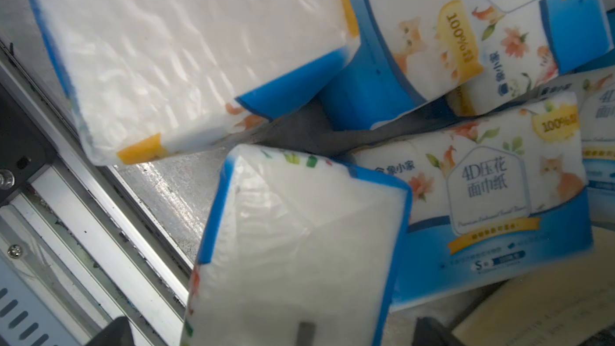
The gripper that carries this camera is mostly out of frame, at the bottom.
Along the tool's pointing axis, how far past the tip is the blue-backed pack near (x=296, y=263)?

1.1 cm.

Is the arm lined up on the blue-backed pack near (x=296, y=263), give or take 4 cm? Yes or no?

Yes.

